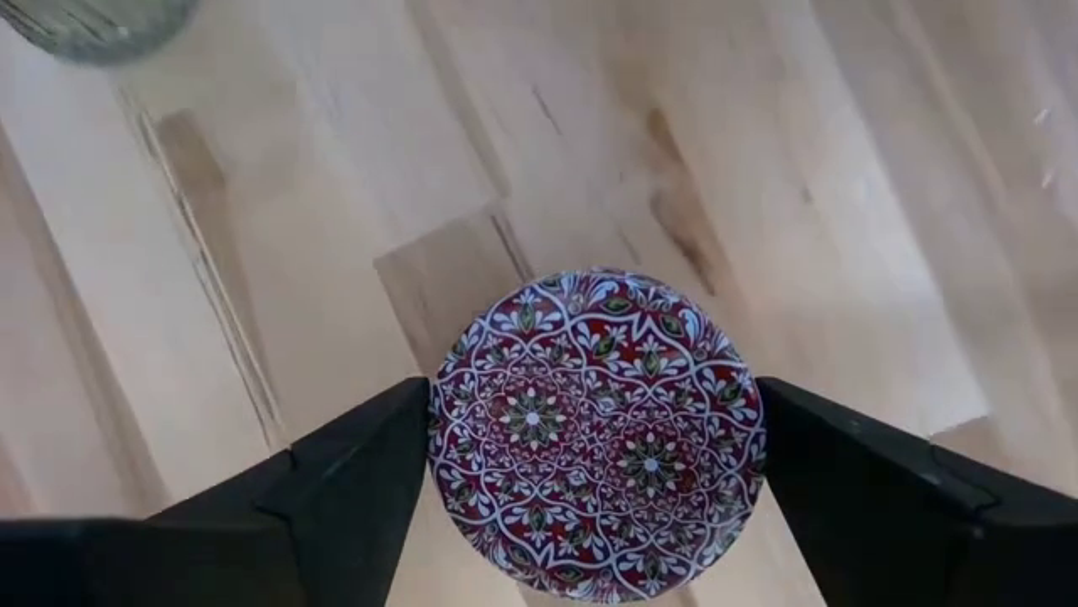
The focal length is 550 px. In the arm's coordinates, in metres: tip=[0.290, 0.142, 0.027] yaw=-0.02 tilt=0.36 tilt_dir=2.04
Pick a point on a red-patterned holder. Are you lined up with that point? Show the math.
Red-patterned holder: pixel (593, 420)
Going straight down, the gripper lands at: (601, 401)
Gap right in the image ≈ 0.000 m
Gap up in the image ≈ -0.001 m
Image right, in the arm's axes = (cos(yaw), sin(yaw)) = (cos(-0.02), sin(-0.02)) = (1.000, -0.020)
Image up, in the arm's axes = (-sin(yaw), cos(yaw)) = (0.020, 1.000)
Move = gap right * image right + gap up * image up = 0.000 * (1.000, -0.020) + (-0.001) * (0.020, 1.000) = (0.000, -0.001) m
New position = tip + move = (0.290, 0.142) + (0.000, -0.001) = (0.290, 0.141) m
Distance to move = sqrt(0.000^2 + (-0.001)^2) = 0.001 m
Lined up (within 0.02 m)? 0.001 < 0.02, so yes
